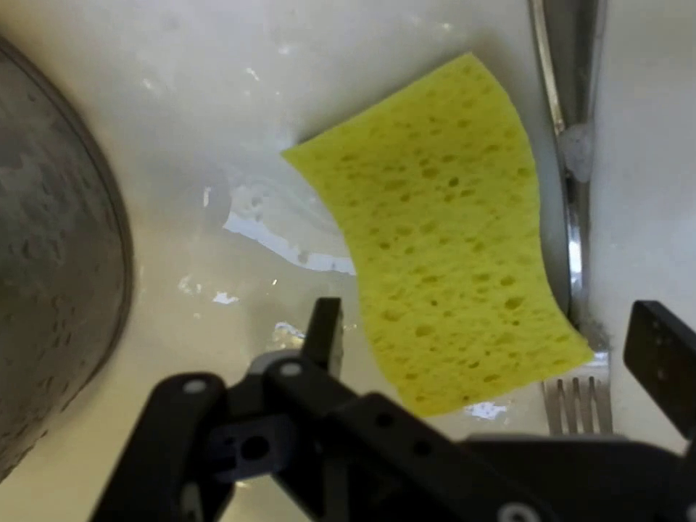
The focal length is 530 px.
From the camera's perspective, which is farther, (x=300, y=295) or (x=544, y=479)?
(x=300, y=295)

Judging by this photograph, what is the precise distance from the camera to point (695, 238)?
0.617 feet

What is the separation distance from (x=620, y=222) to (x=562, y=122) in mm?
45

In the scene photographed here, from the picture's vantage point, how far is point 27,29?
191 mm

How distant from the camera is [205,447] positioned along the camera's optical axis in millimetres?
98

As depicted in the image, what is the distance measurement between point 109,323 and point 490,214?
0.498ft

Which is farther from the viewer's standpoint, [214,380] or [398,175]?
[398,175]

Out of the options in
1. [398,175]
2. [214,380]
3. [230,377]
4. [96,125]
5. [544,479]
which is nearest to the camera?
[544,479]

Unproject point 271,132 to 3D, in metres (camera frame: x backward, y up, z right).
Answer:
(-0.194, 0.046, -0.027)

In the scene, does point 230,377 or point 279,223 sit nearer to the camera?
point 279,223

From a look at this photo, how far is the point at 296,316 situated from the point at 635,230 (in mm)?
135

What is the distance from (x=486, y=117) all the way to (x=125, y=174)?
13.5 cm

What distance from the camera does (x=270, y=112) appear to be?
0.191 metres

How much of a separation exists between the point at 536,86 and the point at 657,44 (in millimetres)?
39

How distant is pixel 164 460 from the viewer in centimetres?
8.9

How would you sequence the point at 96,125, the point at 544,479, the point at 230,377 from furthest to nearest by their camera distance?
the point at 230,377, the point at 96,125, the point at 544,479

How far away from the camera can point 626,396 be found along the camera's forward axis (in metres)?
0.217

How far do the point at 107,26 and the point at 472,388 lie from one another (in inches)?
7.08

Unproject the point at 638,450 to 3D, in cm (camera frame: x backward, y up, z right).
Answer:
(-9.0, -3.3, 5.1)

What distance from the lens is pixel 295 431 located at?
0.114 meters

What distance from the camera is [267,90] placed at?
0.188 metres

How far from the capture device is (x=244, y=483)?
0.848 feet

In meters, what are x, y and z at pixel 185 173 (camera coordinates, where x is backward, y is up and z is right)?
(-0.204, 0.033, -0.060)
